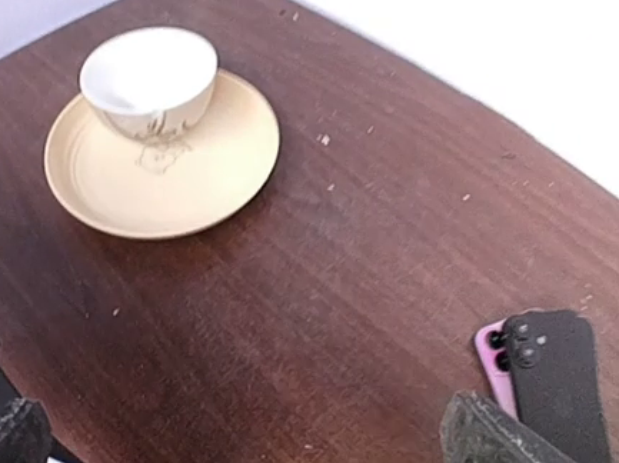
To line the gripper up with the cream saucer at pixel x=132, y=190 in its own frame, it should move 9.0 centimetres left and 8.4 centimetres down.
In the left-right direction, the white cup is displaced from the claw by 8.8 centimetres left.
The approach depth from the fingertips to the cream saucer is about 29.3 centimetres.
